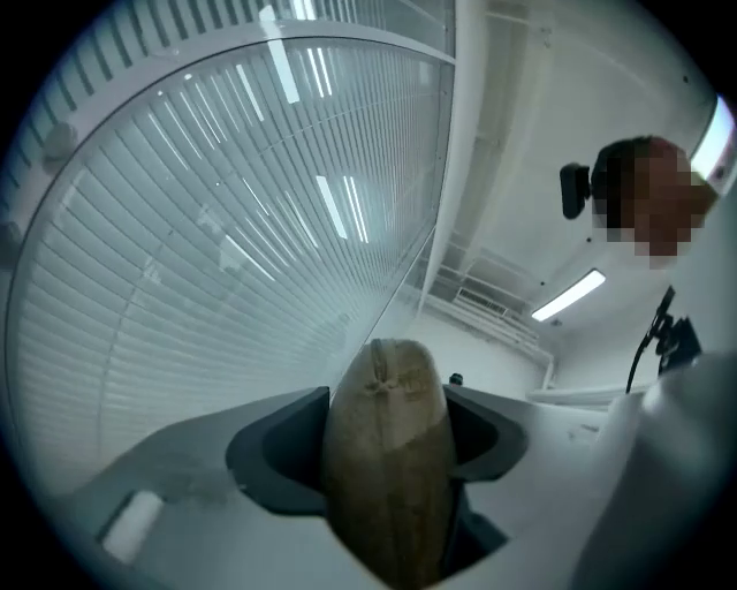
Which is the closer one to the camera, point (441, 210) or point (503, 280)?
point (441, 210)

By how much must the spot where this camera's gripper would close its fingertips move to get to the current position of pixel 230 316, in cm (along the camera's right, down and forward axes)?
(-27.4, -2.4, 16.1)

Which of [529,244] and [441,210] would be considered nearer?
[441,210]

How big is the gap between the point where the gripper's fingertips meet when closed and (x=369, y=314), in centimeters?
79.9

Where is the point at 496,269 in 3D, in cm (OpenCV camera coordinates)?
(204.7, -52.5, 253.4)

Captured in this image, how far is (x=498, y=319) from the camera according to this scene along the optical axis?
2.70 meters

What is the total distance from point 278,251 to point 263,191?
116 mm

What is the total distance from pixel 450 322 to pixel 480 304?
2.485 ft

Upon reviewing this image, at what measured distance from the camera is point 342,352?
0.82 metres

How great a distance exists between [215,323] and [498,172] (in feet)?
7.96

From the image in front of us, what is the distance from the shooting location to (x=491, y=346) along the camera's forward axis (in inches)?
119.02

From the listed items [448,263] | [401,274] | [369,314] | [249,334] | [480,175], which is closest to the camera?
[249,334]

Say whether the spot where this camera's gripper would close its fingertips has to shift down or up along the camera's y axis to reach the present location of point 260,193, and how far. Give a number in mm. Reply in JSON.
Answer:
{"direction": "up", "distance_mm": 227}

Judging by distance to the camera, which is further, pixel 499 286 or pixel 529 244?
pixel 499 286

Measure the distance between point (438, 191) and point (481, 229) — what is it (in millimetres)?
1474

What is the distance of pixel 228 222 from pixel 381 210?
1.604ft

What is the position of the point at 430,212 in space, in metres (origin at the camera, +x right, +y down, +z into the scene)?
(0.386, -0.604, 1.093)

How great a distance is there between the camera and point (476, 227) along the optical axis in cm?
218.1

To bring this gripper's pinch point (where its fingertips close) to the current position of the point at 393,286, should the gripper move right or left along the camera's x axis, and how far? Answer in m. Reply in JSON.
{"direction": "right", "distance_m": 0.112}

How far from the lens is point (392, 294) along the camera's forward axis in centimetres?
110.0

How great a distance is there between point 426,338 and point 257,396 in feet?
10.30

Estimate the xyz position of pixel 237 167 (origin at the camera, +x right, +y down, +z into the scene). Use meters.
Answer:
(-0.193, -0.189, 0.174)

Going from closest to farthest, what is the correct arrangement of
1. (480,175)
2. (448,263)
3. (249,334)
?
(249,334)
(480,175)
(448,263)

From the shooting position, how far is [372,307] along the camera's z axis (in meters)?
0.91

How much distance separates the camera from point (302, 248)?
14.29 inches

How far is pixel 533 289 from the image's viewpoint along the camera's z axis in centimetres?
231.5

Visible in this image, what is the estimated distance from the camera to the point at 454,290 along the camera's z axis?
333.5cm
